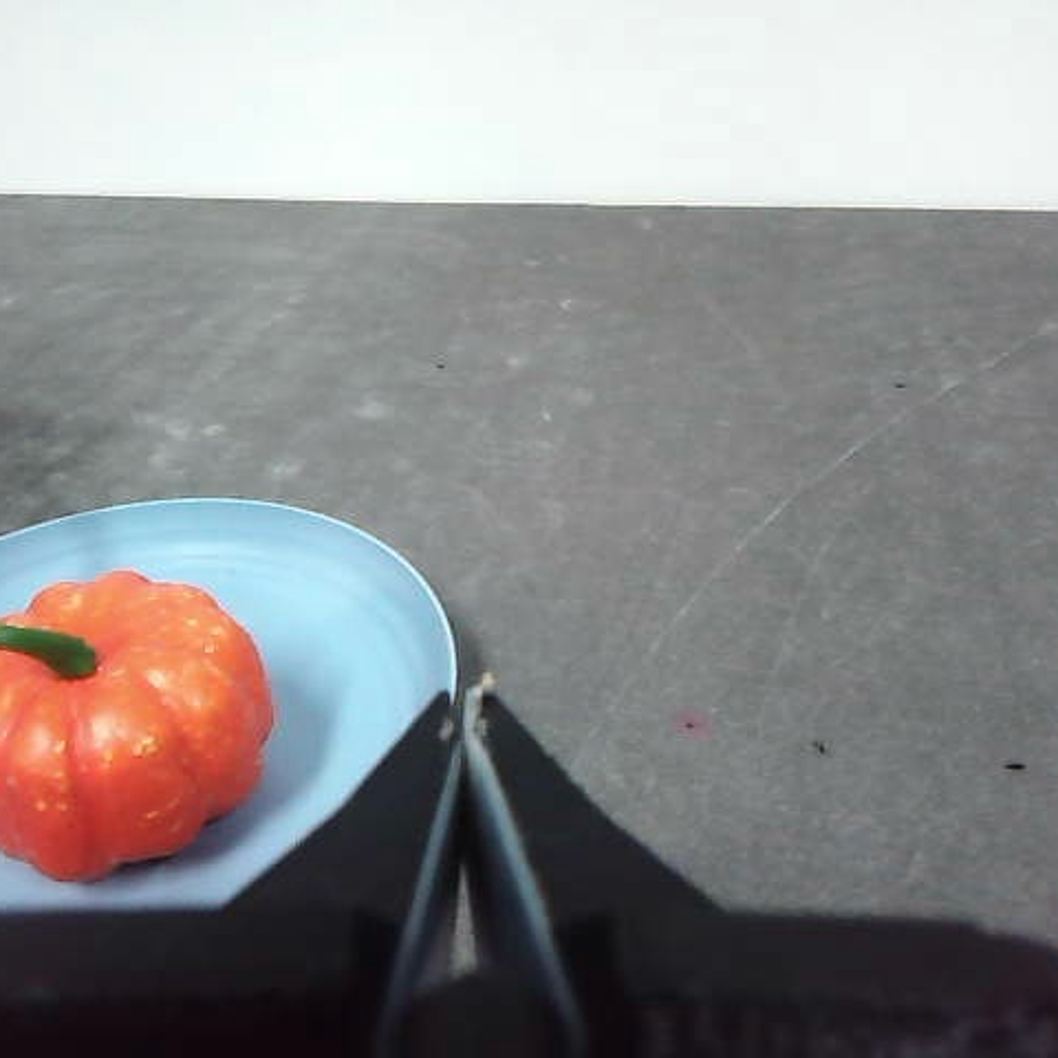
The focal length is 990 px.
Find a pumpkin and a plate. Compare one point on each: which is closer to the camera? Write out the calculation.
Pumpkin: at (111, 719), depth ≈ 23.6 cm
Plate: at (340, 598), depth ≈ 34.3 cm
Comparison: 23.6 < 34.3
Answer: pumpkin
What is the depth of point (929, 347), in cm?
50.3
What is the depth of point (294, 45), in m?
0.712
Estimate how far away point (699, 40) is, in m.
0.659
